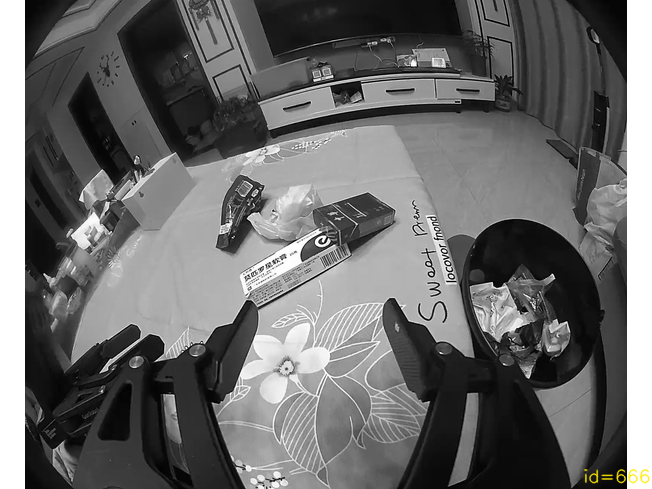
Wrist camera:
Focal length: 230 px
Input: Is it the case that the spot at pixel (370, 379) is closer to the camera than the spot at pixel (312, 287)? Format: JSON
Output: {"value": true}
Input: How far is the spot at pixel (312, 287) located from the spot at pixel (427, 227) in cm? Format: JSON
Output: {"value_cm": 16.4}
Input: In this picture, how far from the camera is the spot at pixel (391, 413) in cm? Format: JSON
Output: {"value_cm": 15.6}
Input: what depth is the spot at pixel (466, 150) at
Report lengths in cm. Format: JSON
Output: {"value_cm": 110.6}
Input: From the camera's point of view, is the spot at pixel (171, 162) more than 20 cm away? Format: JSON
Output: {"value": true}
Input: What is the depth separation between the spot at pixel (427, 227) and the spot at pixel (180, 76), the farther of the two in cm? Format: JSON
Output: {"value_cm": 228.8}
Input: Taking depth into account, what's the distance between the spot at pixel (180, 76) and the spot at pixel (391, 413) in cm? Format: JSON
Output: {"value_cm": 456.1}
